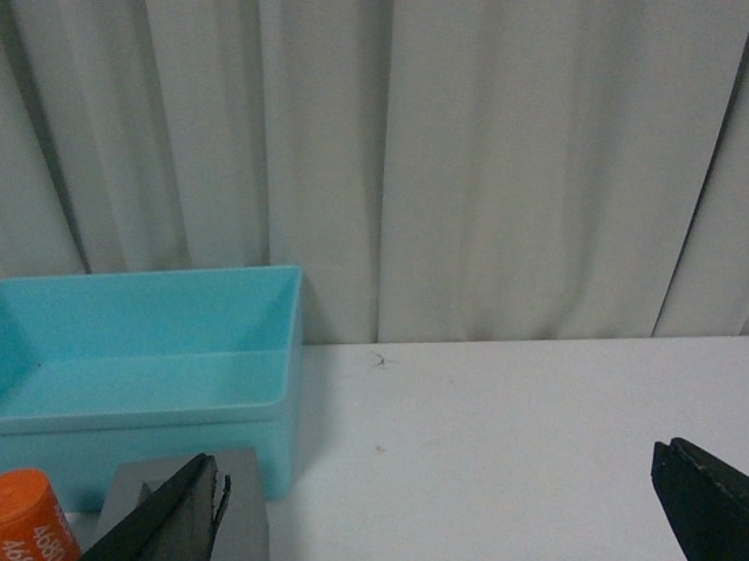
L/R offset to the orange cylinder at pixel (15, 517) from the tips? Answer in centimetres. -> The left-right offset of the orange cylinder at pixel (15, 517) with respect to the end effector is 21.5 cm left.
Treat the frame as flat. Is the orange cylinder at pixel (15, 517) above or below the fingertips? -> The orange cylinder at pixel (15, 517) appears below the fingertips in the frame.
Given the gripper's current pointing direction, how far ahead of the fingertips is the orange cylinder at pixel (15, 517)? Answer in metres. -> Projected onto the approach axis, the distance from the fingertips to the orange cylinder at pixel (15, 517) comes to 0.143 m.
